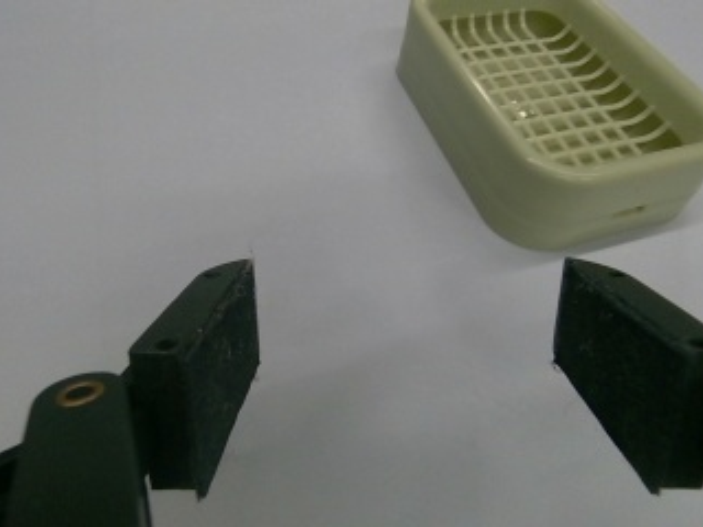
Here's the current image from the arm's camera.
How far is the pale green soap dish at (563,108) to pixel (9,438)?
(1) 0.444m (2) 0.216m (3) 0.105m (4) 0.912m
-> 2
Let me know how far beyond pixel (9,438) the pale green soap dish at (563,108) sits along the viewing direction.
(1) 0.071m (2) 0.104m (3) 0.033m (4) 0.049m
-> 1
Taking 0.1m as the threshold, is pixel (662,137) beyond it from the camera?
(1) Yes (2) No
-> 1
